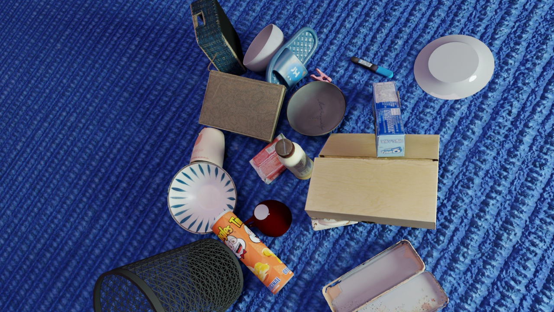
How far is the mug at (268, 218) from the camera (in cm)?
93.1
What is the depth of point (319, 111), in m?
0.961
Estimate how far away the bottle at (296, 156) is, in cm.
91.1
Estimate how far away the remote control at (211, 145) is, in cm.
109.6
